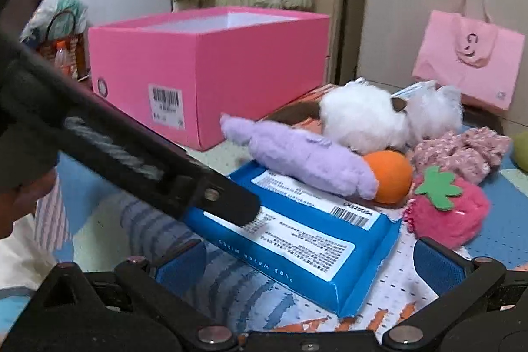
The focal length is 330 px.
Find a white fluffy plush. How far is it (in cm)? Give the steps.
Location: (359, 116)
Opposite edges: (322, 124), (403, 111)
Span in pixels = √((403 - 322)² + (124 - 111)²) = 82 px
Actual span ≈ 7.3 cm
Depth = focal length × actual span / span in pixels = 330 × 7.3 / 82 = 29.4 cm
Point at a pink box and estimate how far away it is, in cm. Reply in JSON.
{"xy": [175, 71], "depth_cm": 25.7}
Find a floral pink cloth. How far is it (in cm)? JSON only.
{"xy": [470, 154], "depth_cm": 26.9}
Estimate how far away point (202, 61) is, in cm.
25.0
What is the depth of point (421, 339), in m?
0.06
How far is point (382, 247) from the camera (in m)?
0.18
